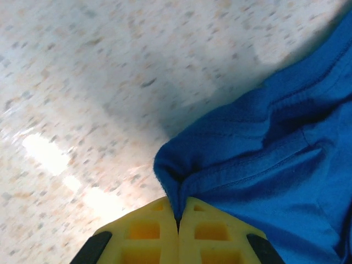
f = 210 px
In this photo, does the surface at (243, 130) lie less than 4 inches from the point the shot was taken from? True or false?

false

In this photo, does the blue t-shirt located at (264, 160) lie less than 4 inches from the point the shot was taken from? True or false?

false

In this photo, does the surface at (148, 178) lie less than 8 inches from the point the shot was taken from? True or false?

true

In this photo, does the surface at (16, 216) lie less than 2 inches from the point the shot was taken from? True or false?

false

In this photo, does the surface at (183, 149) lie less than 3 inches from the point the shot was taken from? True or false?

false

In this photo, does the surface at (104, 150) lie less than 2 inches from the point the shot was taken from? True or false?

false

